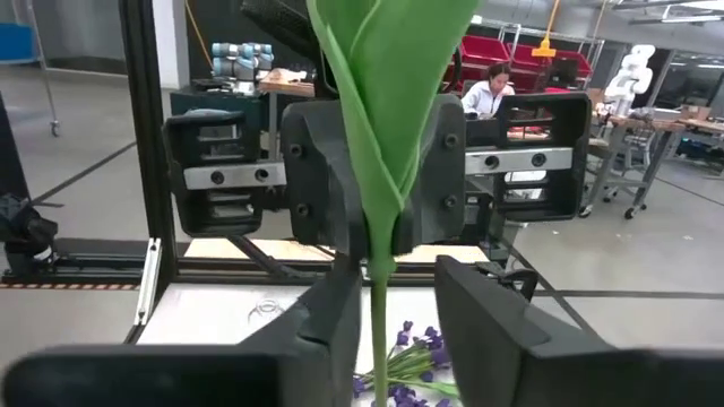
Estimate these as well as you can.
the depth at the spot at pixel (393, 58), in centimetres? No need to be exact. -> 9 cm.
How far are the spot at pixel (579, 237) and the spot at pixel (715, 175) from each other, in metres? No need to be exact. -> 4.07 m.
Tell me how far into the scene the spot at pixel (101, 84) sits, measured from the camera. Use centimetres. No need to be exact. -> 503 cm.
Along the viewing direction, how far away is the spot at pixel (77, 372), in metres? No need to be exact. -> 0.03 m.
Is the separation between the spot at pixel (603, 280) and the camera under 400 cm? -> Yep.
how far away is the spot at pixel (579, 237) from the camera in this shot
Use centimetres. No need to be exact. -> 316 cm.
